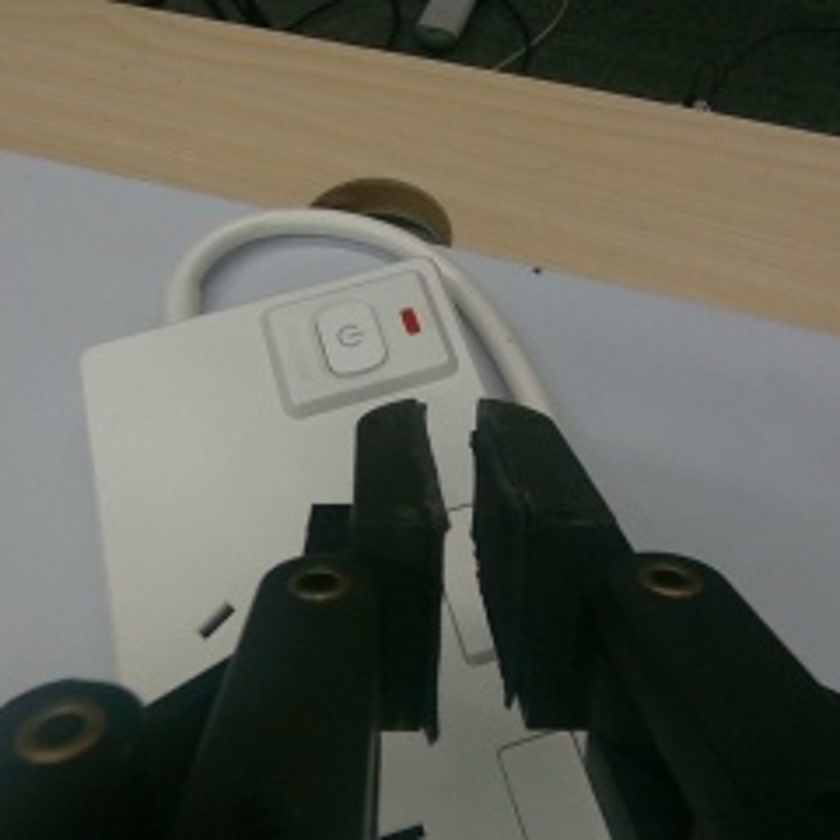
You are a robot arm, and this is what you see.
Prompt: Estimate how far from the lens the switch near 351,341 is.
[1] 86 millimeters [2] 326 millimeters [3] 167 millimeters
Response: 3

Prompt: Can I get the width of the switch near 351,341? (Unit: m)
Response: 0.013 meters

